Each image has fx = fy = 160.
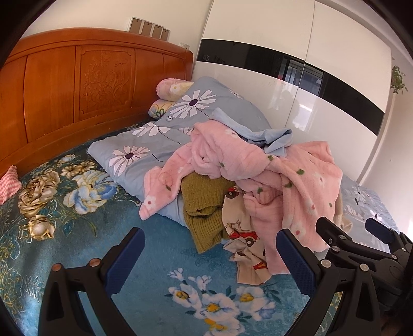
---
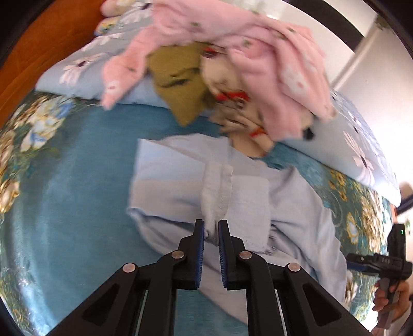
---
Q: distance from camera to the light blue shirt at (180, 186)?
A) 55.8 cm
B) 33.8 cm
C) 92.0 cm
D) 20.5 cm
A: D
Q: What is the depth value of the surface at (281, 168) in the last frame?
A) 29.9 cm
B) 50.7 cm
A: A
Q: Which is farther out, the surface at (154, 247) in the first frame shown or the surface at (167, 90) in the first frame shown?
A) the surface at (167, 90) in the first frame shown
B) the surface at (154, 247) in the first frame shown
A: A
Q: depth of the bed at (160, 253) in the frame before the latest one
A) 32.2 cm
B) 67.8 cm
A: A
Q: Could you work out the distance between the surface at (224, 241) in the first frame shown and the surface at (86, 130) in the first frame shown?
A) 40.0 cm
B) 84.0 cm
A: B
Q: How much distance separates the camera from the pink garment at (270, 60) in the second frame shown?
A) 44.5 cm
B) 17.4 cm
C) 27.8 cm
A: B
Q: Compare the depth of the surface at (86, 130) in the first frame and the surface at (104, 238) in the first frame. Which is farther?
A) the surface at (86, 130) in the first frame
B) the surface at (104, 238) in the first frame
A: A
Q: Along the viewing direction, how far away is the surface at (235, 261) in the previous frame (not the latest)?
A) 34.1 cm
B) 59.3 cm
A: A
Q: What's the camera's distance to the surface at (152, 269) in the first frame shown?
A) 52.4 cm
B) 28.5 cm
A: B
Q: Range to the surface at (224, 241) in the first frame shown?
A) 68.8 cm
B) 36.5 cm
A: B
